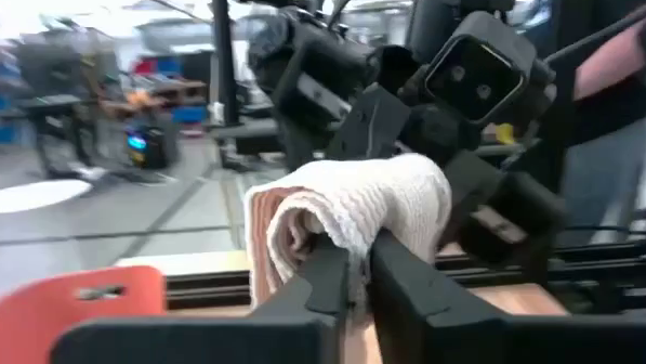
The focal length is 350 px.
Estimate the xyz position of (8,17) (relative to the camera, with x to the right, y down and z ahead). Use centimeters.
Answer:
(-336.3, -175.1, 374.1)

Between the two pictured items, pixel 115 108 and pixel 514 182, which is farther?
pixel 115 108

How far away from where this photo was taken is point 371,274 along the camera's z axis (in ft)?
0.296

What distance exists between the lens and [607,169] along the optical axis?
832 mm

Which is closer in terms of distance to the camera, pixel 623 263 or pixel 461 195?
pixel 461 195

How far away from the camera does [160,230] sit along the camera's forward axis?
104.22 inches

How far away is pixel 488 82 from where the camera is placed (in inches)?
7.71

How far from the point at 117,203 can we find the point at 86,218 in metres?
0.349

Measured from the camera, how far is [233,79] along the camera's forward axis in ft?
2.714

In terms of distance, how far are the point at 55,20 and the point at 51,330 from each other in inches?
186.78

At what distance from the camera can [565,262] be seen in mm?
573

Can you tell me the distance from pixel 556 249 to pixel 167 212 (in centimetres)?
293.2

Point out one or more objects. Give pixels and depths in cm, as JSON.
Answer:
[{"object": "roll", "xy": [354, 205], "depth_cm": 9.5}]

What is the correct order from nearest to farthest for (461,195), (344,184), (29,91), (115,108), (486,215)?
(344,184)
(461,195)
(486,215)
(29,91)
(115,108)

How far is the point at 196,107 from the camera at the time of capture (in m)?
4.581

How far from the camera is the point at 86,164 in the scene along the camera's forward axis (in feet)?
11.965

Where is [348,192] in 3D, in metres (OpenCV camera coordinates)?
(0.007, 0.003, 0.097)

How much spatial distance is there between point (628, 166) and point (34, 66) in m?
4.154
